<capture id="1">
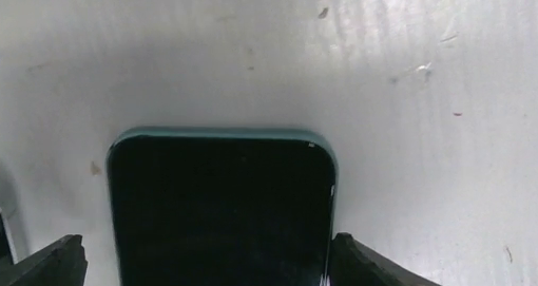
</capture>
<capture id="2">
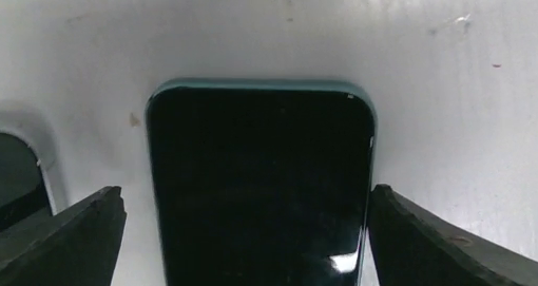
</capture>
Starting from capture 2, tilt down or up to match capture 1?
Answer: up
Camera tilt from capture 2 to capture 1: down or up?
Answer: up
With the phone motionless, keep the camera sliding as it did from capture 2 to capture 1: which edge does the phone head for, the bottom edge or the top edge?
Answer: the bottom edge
